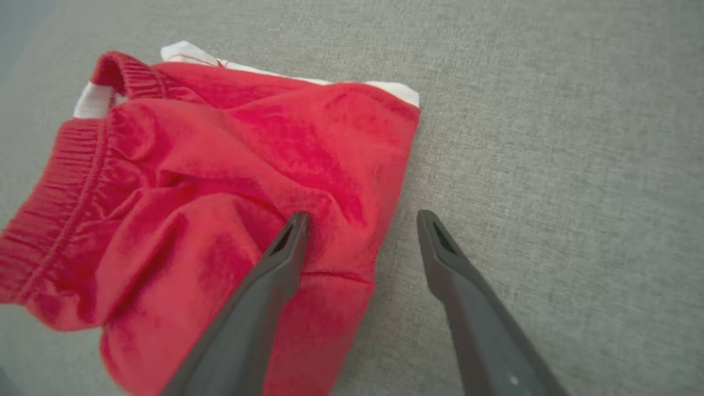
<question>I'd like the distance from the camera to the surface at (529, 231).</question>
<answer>0.110 m.</answer>
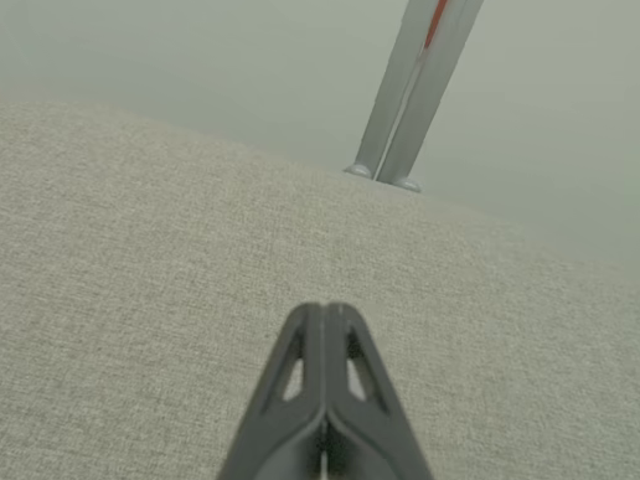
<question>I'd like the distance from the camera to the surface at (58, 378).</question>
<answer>0.213 m.</answer>
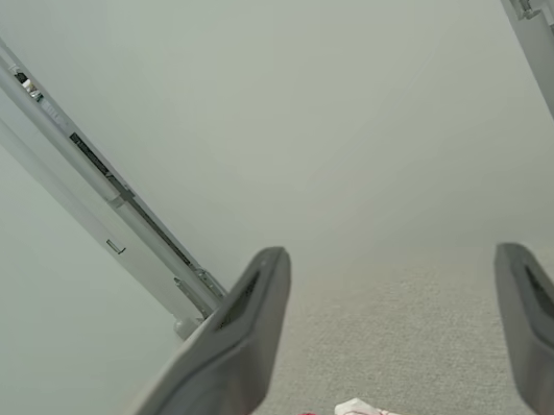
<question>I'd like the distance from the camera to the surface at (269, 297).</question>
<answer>0.095 m.</answer>
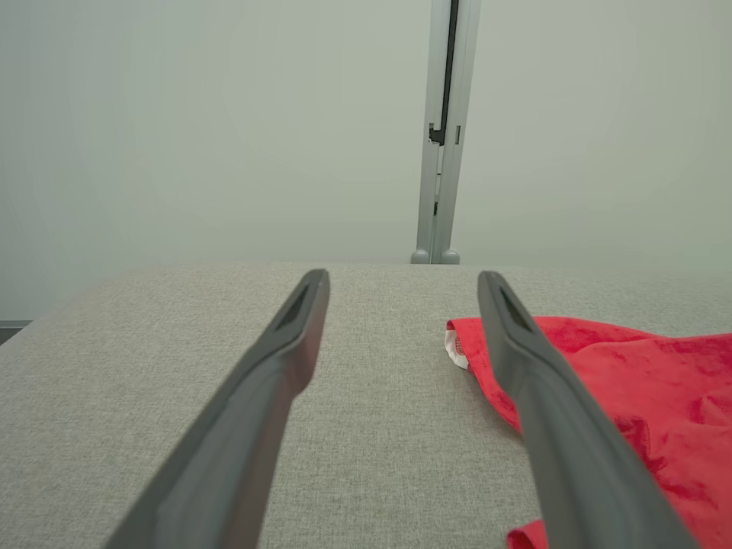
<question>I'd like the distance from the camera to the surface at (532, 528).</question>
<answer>0.181 m.</answer>
